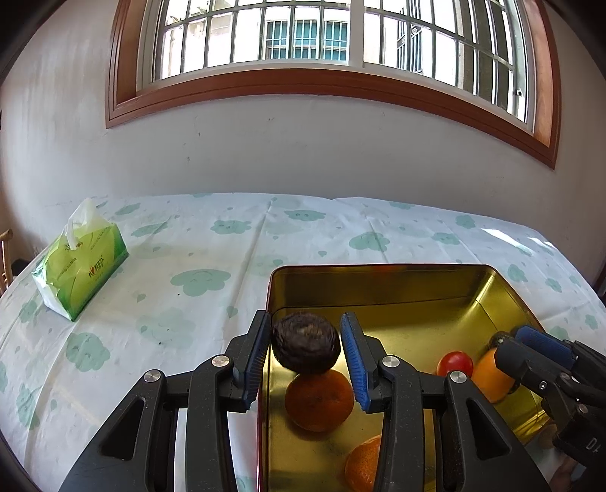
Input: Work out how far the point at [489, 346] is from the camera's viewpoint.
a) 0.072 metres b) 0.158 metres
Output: b
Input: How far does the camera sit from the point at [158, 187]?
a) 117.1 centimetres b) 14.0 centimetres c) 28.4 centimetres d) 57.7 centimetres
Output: d
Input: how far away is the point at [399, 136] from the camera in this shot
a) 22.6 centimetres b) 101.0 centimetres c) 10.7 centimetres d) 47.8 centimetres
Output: d
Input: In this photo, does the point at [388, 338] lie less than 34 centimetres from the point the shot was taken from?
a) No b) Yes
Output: b
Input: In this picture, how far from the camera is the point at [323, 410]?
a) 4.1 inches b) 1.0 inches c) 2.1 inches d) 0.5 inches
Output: a
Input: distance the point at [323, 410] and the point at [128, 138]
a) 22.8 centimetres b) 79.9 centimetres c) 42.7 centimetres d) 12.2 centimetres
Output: b
